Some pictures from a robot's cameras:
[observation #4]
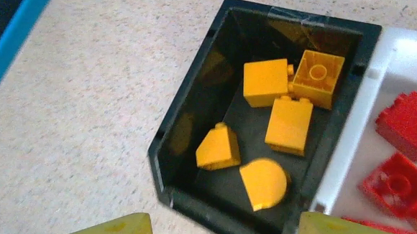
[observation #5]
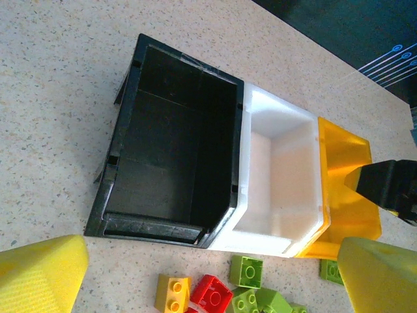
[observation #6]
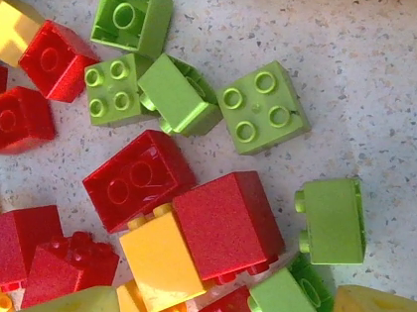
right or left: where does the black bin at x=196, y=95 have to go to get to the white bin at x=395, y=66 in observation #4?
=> right
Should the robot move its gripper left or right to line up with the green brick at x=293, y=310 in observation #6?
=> right
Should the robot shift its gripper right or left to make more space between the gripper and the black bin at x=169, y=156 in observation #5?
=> right
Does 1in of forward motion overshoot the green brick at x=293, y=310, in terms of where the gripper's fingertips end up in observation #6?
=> No
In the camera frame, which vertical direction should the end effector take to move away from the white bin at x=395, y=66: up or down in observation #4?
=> down
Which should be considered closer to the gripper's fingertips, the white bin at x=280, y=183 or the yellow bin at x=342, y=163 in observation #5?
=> white bin
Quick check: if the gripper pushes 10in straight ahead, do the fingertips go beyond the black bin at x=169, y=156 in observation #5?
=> Yes
